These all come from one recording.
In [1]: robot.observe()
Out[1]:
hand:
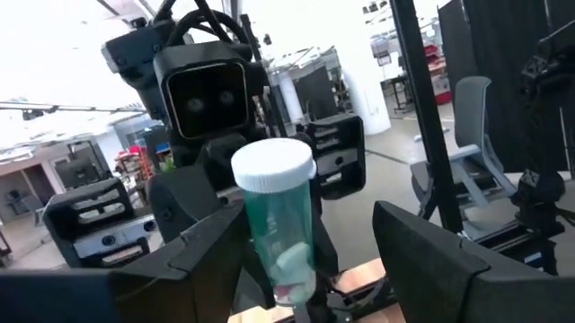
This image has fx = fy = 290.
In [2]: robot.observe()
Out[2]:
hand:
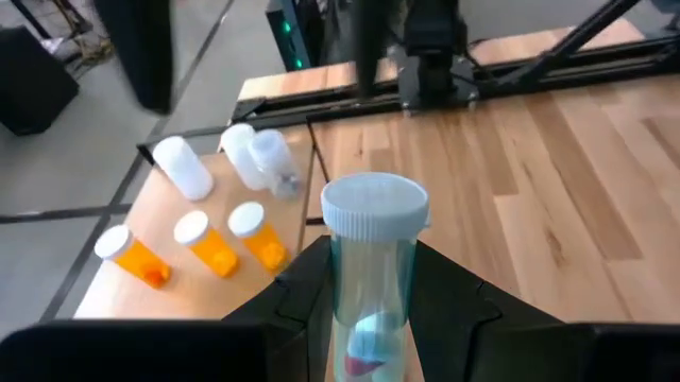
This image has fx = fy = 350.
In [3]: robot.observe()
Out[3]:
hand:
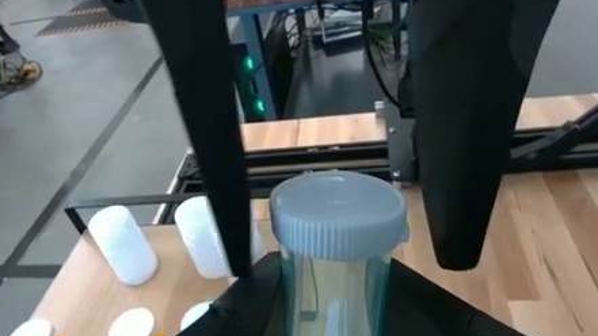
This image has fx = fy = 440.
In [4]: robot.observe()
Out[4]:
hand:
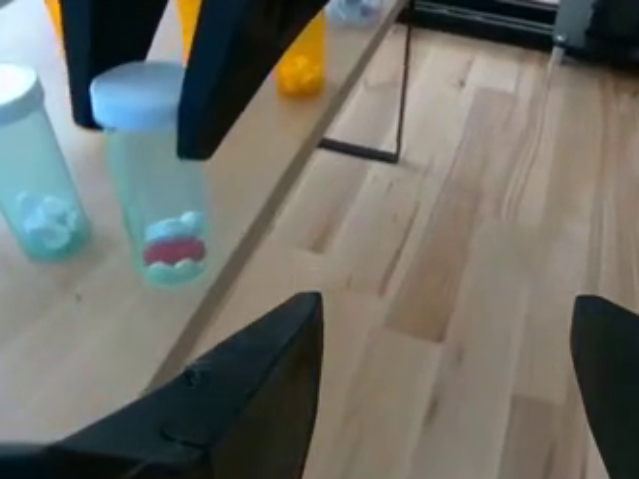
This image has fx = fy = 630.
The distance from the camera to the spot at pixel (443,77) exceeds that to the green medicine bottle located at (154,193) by 397 mm.
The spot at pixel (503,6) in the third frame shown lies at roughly 79 mm from the camera.
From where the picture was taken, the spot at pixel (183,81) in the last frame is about 145 mm away.
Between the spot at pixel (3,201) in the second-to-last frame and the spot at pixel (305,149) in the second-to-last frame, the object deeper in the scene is the spot at pixel (3,201) in the second-to-last frame.
